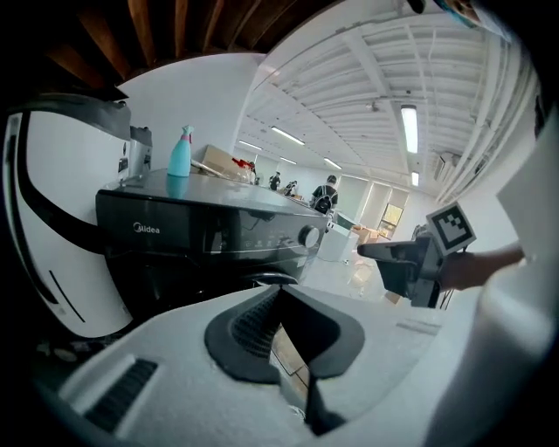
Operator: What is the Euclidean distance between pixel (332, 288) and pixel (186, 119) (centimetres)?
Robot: It's about 284.8 centimetres.
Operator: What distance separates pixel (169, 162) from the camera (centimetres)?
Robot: Its depth is about 36.0 centimetres.
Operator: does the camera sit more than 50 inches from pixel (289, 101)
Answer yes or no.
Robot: Yes.
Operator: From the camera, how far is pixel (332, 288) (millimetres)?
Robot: I'd say 1807 millimetres.
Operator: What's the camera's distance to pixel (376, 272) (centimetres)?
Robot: Maybe 258.5 centimetres.
